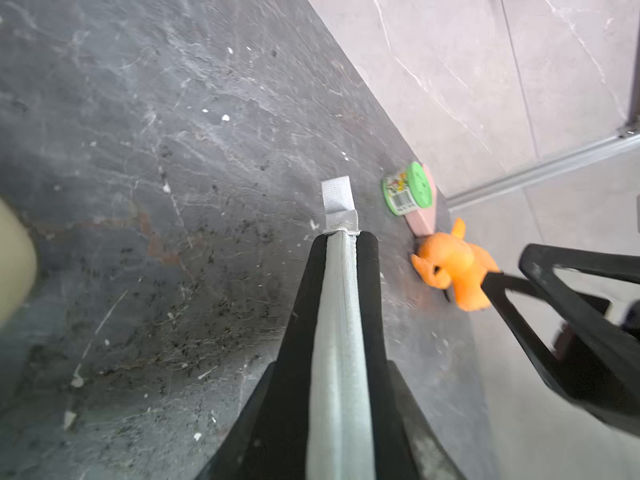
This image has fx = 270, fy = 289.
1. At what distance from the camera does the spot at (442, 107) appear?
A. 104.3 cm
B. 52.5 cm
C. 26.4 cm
B
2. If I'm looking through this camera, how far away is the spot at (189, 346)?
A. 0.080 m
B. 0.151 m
B
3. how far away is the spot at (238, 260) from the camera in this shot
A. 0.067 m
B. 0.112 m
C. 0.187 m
C
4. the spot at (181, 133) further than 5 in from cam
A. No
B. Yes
B
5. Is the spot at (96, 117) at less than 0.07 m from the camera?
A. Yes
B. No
B
